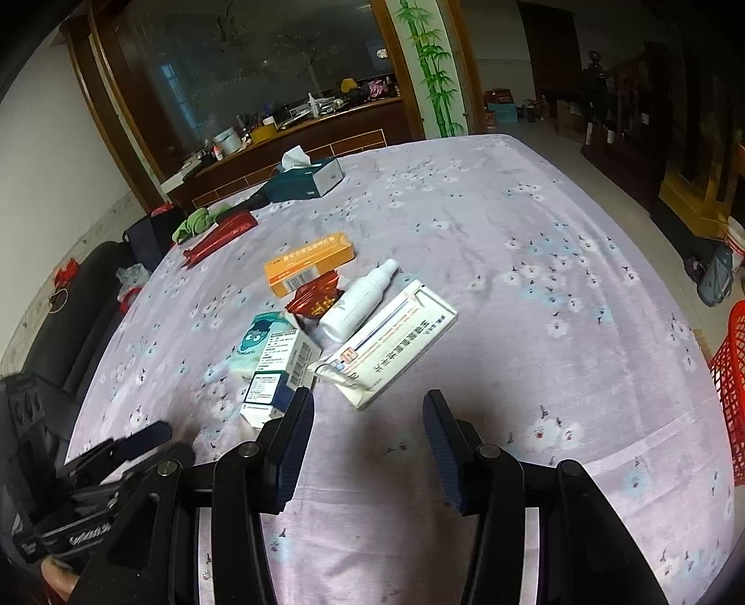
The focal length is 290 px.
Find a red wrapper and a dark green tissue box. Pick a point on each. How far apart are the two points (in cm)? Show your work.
Red wrapper: pixel (316, 295), depth ≈ 23.9 cm
Dark green tissue box: pixel (309, 178), depth ≈ 46.5 cm
Difference across the image ≈ 24.5 cm
Depth difference = 46.5 - 23.9 = 22.6 cm
Total distance = √(difference across the image² + depth difference²) = √(24.5² + 22.6²) = 33.3 cm
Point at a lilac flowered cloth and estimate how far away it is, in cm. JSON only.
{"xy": [512, 241], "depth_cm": 27.8}
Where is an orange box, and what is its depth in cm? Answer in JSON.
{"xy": [309, 262], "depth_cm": 31.5}
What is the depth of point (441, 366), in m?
0.212
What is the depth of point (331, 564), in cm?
13.3
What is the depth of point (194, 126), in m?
0.987
